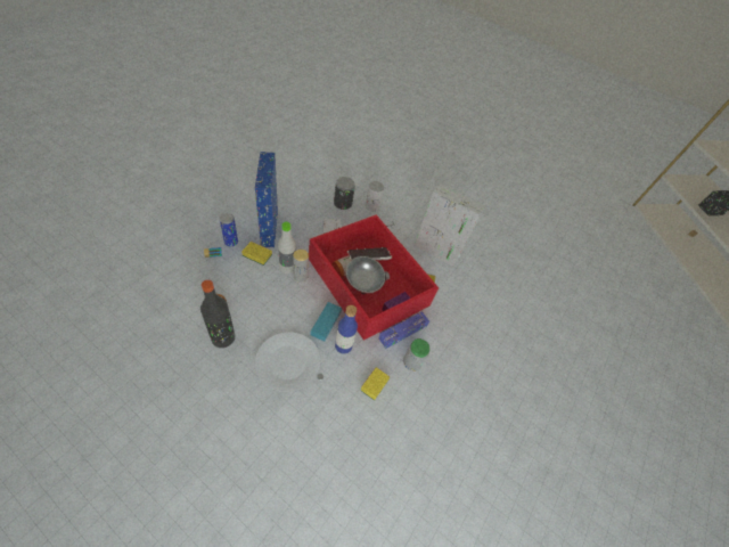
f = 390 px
distance the box at (267,198) to the sponge at (375,383): 0.71 m.
camera-to-box at (267,198) distance: 1.34 m.
closest between the sponge at (375,383) and the point at (644,374): The sponge at (375,383).
range to the can at (301,266): 1.38 m.
the point at (259,245) distance to camera: 1.50 m.
distance camera to the point at (260,186): 1.31 m.
the point at (269,340) depth from viewpoint: 1.29 m.
Euclidean the point at (489,186)–the can at (301,266): 1.11 m.
